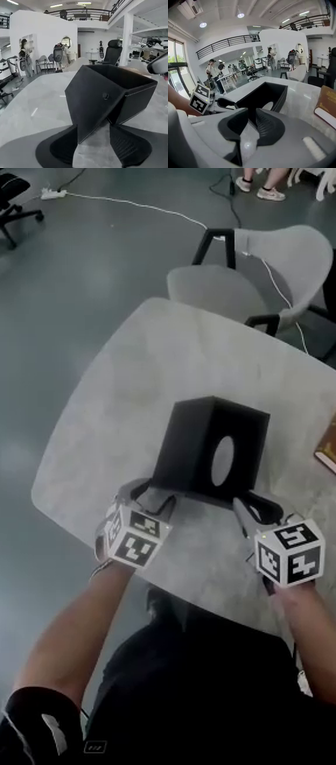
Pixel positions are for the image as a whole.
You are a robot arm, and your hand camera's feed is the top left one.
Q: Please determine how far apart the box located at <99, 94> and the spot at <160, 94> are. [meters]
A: 0.35 m.
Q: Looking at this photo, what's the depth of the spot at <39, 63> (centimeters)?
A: 336 cm.
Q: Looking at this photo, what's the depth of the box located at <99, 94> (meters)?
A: 0.13 m.
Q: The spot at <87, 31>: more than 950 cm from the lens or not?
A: No.
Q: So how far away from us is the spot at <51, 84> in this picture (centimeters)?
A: 35 cm.
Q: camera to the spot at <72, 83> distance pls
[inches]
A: 10 in.
